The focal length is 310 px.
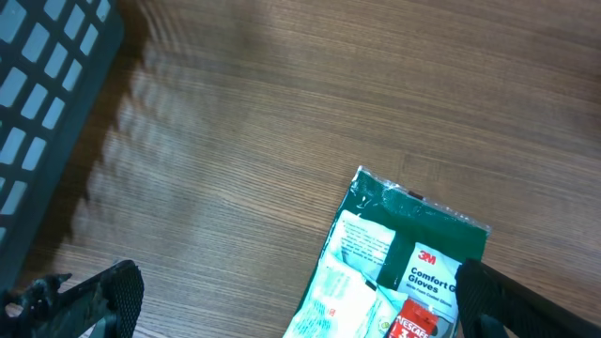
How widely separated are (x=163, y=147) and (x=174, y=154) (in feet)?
0.04

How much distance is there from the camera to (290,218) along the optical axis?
291mm

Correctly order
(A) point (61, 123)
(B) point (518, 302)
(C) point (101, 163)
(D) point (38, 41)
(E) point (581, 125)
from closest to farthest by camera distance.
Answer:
(B) point (518, 302), (D) point (38, 41), (A) point (61, 123), (C) point (101, 163), (E) point (581, 125)

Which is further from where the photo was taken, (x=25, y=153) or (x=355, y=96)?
(x=355, y=96)

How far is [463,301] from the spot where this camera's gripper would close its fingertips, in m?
0.05

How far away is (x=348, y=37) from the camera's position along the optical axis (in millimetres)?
343

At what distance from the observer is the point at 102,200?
0.29m

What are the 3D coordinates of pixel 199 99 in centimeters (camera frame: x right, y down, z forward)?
(-10.7, -7.4, 31.9)

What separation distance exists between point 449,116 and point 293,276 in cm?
23.0

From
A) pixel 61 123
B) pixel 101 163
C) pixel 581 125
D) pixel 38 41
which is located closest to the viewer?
pixel 38 41

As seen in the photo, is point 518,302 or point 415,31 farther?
point 415,31

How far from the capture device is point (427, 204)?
11.54 inches

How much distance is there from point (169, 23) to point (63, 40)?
12.4cm

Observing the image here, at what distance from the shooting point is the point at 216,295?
273mm

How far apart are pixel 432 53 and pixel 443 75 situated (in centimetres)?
3.0

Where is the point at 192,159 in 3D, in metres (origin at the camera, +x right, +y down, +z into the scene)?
(-0.109, -0.011, 0.303)

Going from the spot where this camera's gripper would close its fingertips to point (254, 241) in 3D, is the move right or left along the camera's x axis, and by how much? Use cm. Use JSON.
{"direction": "left", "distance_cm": 4.2}

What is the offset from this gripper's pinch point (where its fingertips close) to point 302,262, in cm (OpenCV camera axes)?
(0.2, 5.2, 18.7)

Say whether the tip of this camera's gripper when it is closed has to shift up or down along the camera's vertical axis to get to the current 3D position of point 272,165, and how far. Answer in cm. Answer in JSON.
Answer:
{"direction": "up", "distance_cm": 3.8}

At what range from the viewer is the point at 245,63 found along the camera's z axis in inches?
13.03

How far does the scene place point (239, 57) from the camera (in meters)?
0.33

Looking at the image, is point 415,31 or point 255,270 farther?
point 415,31

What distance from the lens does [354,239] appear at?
27.6cm

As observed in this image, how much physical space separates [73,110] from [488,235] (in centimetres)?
41.0

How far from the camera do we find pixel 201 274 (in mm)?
277

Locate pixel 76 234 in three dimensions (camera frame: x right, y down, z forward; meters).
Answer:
(-0.210, 0.060, 0.282)

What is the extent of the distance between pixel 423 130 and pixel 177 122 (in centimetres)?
25.6
